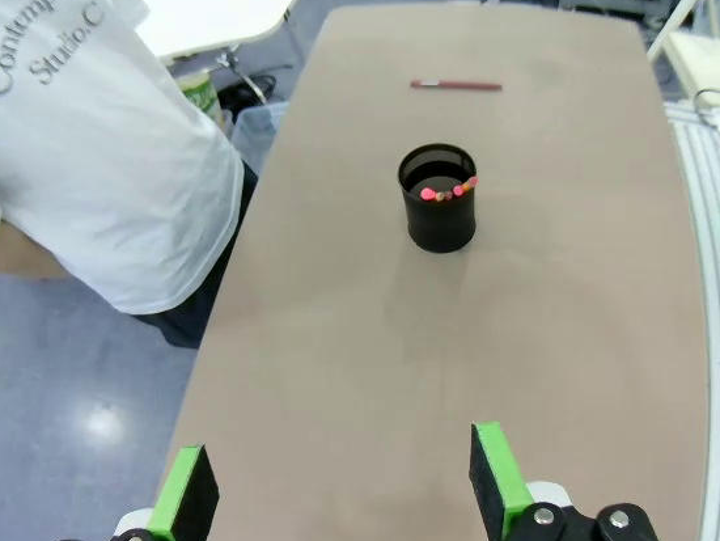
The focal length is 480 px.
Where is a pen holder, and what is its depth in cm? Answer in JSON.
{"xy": [441, 227], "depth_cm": 50.5}
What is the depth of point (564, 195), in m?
0.539
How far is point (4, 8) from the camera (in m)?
0.354
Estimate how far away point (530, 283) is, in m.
0.506
